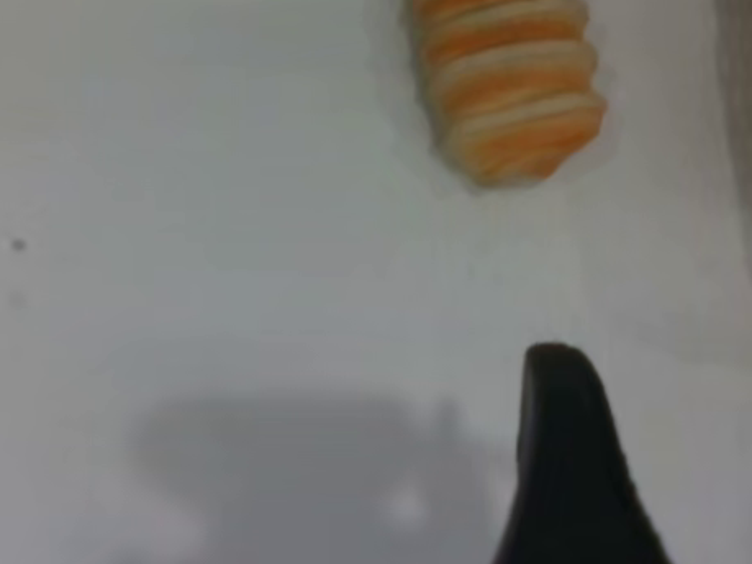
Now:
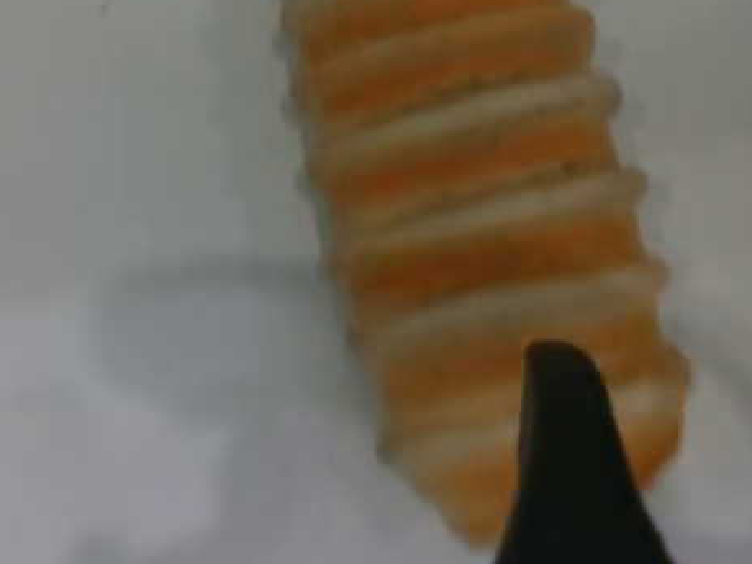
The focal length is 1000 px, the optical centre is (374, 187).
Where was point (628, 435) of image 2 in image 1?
[569, 121]
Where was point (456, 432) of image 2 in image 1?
[481, 116]
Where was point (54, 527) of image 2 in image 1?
[265, 184]
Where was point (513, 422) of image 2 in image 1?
[510, 112]
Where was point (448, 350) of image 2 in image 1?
[478, 77]
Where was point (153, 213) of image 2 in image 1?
[319, 30]
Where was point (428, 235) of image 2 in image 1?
[471, 22]
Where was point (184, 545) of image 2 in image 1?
[333, 198]
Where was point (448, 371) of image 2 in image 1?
[478, 87]
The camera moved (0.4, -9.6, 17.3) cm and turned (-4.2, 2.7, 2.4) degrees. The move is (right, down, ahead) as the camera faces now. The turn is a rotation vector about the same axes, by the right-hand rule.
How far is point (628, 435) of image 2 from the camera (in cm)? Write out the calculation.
Same point in image 1: (569, 121)
Lens distortion: small
Without the rotation = (569, 121) rotated by (4.2, -2.7, -2.4) degrees = (517, 41)
Shift in y = 41 - 435 = -394 px
Pixels from centre = 41 - 187 = -146 px
Depth = (focal length * move down - pixels from centre * move ahead) / shift = (1000 * (-9.6) - (-146) * 17.3) / (-394) = (-9600 - (-2525.8)) / (-394) = -7074.2 / (-394) = 18.0 cm
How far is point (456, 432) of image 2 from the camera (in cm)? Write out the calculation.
Same point in image 1: (481, 116)
Lens distortion: small
Without the rotation = (481, 116) rotated by (4.2, -2.7, -2.4) degrees = (430, 39)
Shift in y = 39 - 432 = -393 px
Pixels from centre = 39 - 187 = -148 px
Depth = (focal length * move down - pixels from centre * move ahead) / shift = (1000 * (-9.6) - (-148) * 17.3) / (-393) = (-9600 - (-2560.4)) / (-393) = -7039.6 / (-393) = 17.9 cm
